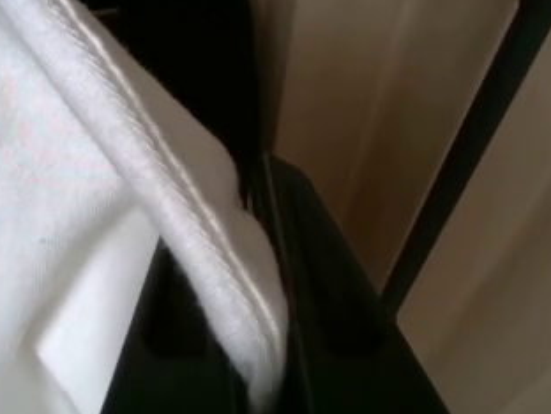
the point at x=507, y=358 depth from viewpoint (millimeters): 840
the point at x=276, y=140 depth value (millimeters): 775
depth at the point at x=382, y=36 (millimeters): 622
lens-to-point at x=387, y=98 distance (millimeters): 669
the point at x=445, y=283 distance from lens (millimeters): 820
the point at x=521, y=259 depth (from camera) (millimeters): 726
